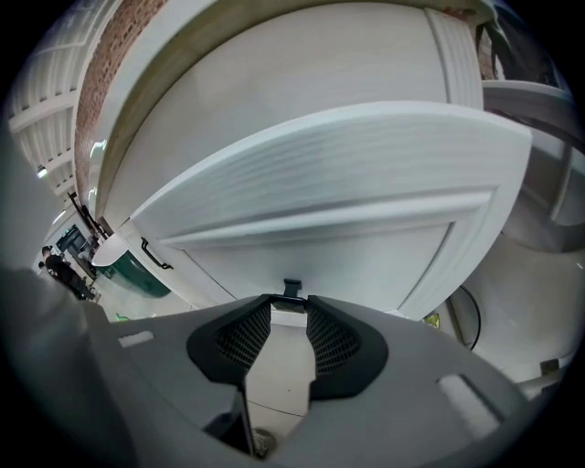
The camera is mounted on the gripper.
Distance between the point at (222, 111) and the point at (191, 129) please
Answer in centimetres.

5.1 cm

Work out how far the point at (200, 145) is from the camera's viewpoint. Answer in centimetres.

13.8 cm

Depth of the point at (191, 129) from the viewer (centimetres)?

12.2 cm

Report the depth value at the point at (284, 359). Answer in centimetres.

45.2 cm

